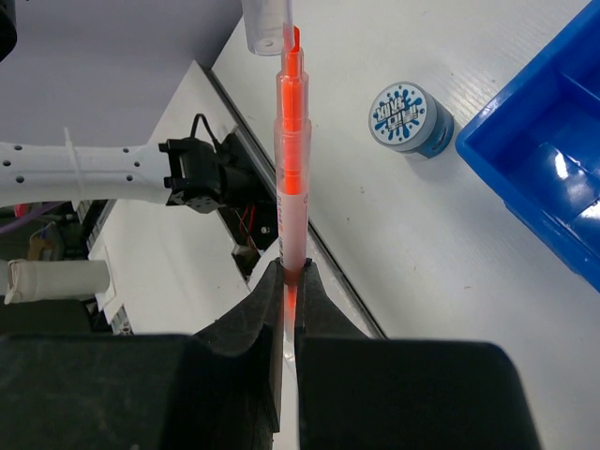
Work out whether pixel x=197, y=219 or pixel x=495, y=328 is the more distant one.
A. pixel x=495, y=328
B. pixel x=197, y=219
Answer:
B.
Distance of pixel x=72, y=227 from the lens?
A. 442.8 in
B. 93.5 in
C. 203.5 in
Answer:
B.
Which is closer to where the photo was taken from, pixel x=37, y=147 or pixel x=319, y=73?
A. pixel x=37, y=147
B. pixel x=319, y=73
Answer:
A.
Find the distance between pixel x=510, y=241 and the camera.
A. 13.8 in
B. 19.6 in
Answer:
A.
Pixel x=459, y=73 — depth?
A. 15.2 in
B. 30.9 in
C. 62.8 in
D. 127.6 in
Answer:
A.
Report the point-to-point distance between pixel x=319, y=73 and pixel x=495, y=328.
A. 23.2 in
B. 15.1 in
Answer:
B.
